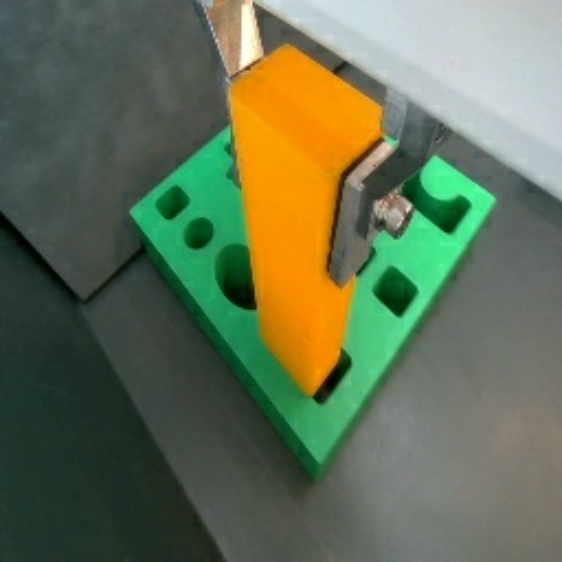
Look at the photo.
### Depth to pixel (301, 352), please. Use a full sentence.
In this image, the depth of pixel (301, 352) is roughly 19.4cm.

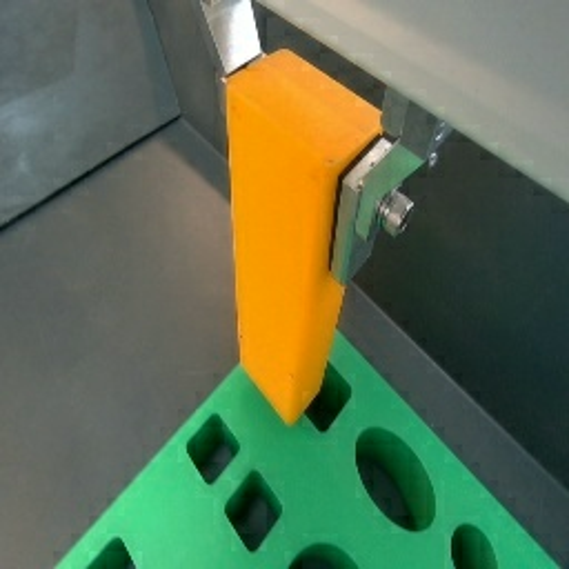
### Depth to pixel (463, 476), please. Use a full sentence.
In this image, the depth of pixel (463, 476) is roughly 22.2cm.

